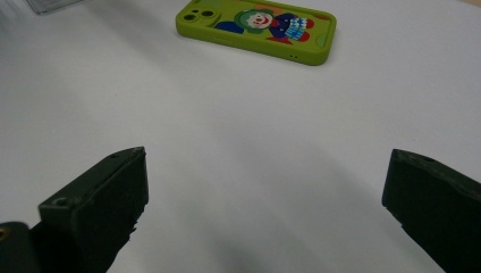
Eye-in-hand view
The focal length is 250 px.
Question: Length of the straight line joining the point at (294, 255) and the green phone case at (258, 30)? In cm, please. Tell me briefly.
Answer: About 19.2cm apart.

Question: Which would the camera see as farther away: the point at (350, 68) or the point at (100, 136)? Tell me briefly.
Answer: That would be the point at (350, 68).

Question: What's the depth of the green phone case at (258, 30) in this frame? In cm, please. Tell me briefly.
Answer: That's 23.1cm.

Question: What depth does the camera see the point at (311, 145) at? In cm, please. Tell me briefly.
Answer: It's about 16.7cm away.

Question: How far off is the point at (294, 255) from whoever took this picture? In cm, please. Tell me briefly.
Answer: About 12.7cm.

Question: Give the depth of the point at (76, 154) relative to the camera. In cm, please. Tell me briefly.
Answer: The point at (76, 154) sits about 16.5cm away.

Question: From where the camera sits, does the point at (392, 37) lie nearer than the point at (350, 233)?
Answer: No.

